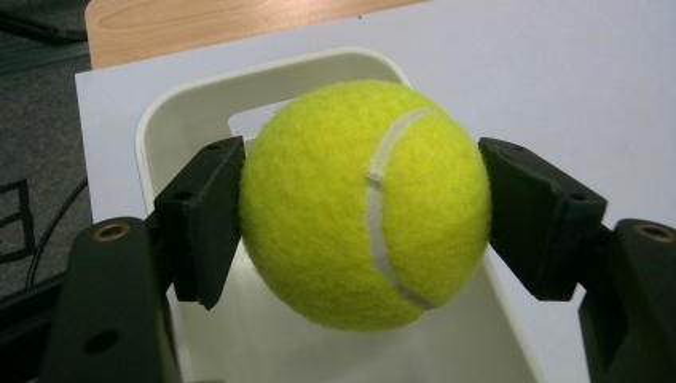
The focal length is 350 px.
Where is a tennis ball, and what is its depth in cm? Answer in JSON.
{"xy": [364, 197], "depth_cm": 7.6}
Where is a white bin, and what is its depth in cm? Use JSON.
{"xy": [247, 342], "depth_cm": 17.7}
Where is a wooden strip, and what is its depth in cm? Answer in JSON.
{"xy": [139, 29], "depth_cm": 27.6}
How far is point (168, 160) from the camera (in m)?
0.128
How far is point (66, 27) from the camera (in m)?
1.104
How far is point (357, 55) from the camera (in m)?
0.135
